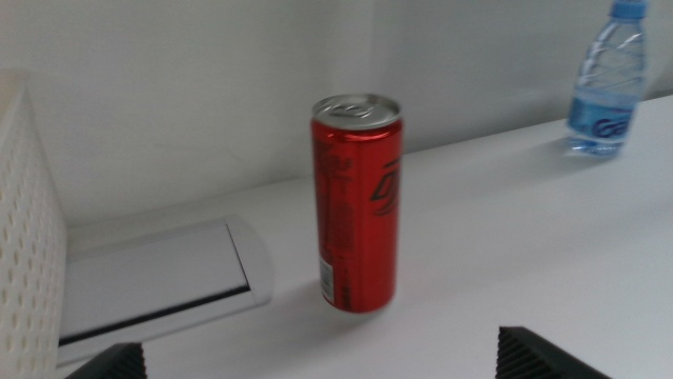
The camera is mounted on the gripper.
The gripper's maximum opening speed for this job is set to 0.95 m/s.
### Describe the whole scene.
A red drink can with a silver top stands on a white surface, with a plastic water bottle farther back on the right. On the left there is a pale rectangular panel set in the surface and part of a white object covered in small holes. A plain light wall runs behind them, and two dark gripper tips show at the bottom edge.

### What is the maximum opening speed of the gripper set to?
It is set to 0.95 m/s.

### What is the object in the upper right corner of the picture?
It is a clear plastic water bottle with a blue cap and a blue label.

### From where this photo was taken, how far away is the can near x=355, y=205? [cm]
About 29.4 centimeters.

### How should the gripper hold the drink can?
Close the fingers gently around the middle of its sides and keep it upright, so the thin metal doesn't dent.

